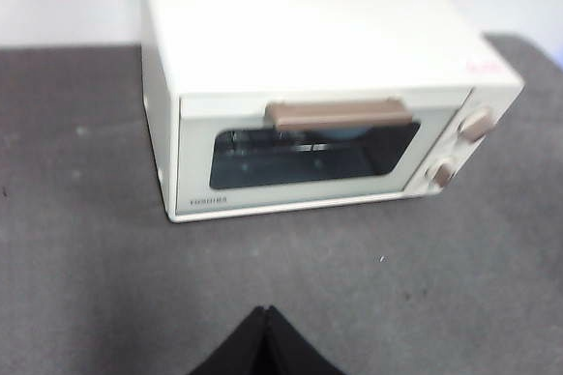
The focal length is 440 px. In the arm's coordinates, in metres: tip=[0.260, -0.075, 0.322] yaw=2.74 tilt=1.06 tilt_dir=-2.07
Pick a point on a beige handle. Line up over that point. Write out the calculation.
Beige handle: pixel (290, 116)
Spot straight below the gripper: below the picture
Gap right in the picture: about 0.042 m
Gap up in the picture: about 0.261 m
Picture right, in the arm's axes = (cos(yaw), sin(yaw)) = (cos(2.74), sin(2.74)) = (-0.920, 0.391)
Picture up, in the arm's axes = (-sin(yaw), cos(yaw)) = (-0.391, -0.920)
Move = gap right * picture right + gap up * picture up = 0.042 * (-0.920, 0.391) + 0.261 * (-0.391, -0.920) = (-0.141, -0.224) m
Target = tip + move = (0.260, -0.075) + (-0.141, -0.224) = (0.119, -0.299) m
Distance to move = sqrt((-0.141)^2 + (-0.224)^2) = 0.265 m
Lined up to begin with (within 0.02 m)? 0.265 >= 0.02, so no
